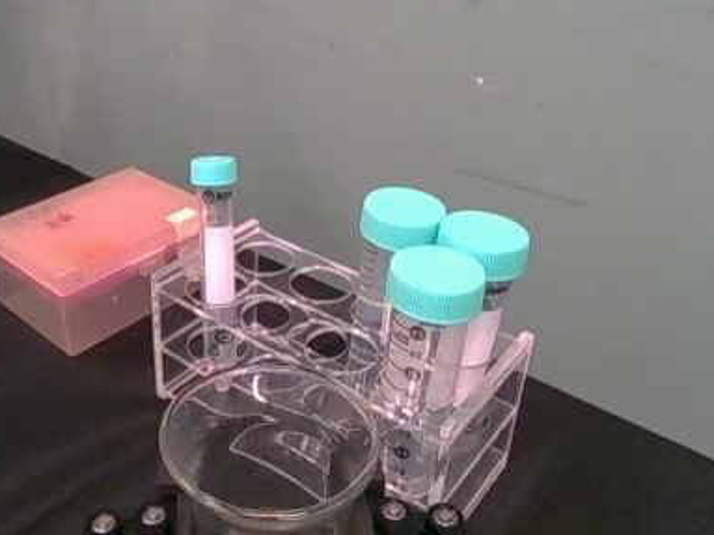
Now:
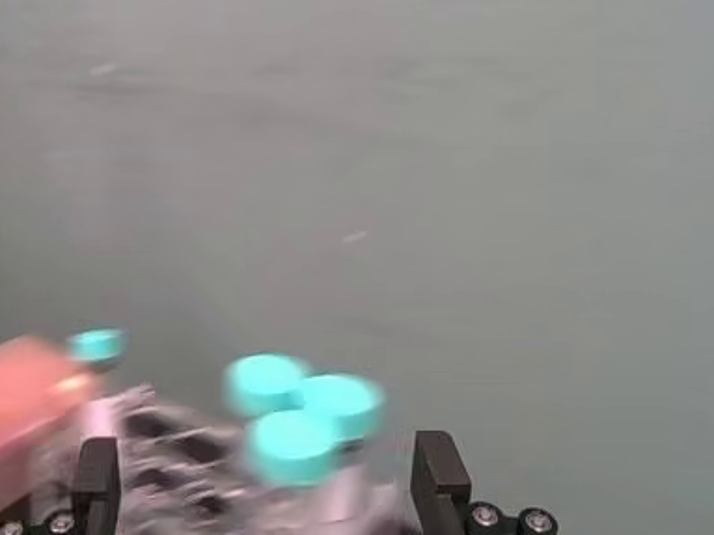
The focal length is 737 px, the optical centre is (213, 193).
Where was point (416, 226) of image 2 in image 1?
[554, 69]
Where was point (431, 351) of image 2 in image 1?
[556, 205]
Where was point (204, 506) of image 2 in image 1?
[316, 348]
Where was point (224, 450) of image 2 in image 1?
[342, 288]
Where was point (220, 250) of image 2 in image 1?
[330, 93]
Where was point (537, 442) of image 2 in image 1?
[666, 306]
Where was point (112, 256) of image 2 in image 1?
[215, 97]
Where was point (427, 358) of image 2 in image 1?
[551, 213]
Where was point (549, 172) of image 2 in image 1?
out of view
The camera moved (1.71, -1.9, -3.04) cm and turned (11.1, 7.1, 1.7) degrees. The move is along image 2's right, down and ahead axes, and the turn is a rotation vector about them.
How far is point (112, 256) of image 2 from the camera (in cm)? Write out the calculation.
Match in image 1: (215, 97)
Lens distortion: small
Without the rotation = (215, 97) rotated by (-11.1, -7.1, -1.7) degrees = (123, 242)
Disparity in y = 242 - 256 = -14 px
Pixels from centre = 242 - 193 = 49 px
Depth = (focal length * move down - pixels from centre * move ahead) / disparity = (737 * (-1.9) - 49 * (-3.04)) / (-14) = (-1400.3 - (-148.96)) / (-14) = -1251.34 / (-14) = 89.4 cm
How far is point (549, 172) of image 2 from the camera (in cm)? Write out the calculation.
Match in image 1: out of view, so can't triangulate
Depth by eye ~ 59.4 cm
